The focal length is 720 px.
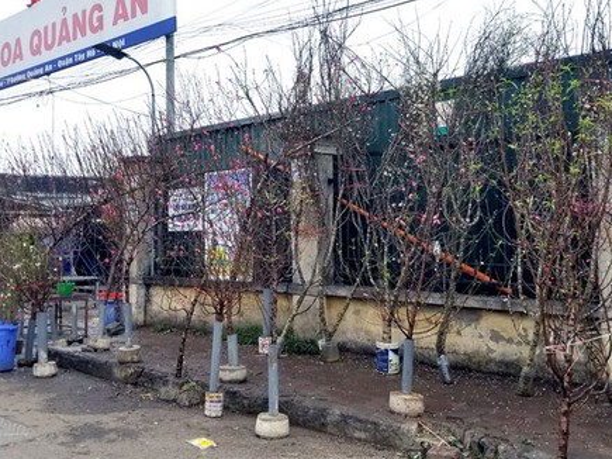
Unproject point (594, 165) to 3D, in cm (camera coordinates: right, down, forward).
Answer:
(220, -49, 553)

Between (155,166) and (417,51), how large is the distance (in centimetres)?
377

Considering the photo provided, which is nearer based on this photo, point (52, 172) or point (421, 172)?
point (421, 172)

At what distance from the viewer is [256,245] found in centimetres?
849

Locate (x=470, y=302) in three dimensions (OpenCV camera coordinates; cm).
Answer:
(196, 86, 870)

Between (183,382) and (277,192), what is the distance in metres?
2.62

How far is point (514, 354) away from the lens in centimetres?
842

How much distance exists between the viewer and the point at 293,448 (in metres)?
6.80

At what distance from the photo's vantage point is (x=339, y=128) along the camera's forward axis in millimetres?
9083

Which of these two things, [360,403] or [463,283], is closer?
[360,403]

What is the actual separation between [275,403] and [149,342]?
5397mm

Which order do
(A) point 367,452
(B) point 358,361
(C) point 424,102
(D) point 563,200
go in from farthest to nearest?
(B) point 358,361, (C) point 424,102, (A) point 367,452, (D) point 563,200

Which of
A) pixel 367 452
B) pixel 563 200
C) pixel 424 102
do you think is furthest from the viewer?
pixel 424 102

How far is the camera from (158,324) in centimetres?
1347

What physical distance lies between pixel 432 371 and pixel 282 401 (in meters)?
2.27

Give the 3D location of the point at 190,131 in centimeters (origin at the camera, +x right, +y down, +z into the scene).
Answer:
(-161, -136, 991)

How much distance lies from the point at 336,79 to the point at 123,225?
370 centimetres

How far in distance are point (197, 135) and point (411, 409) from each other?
202 inches

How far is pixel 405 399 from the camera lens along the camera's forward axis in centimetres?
701

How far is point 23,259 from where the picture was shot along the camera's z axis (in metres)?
10.6

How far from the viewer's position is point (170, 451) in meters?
6.69

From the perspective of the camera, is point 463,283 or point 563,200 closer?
point 563,200

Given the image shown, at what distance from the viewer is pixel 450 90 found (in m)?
8.37
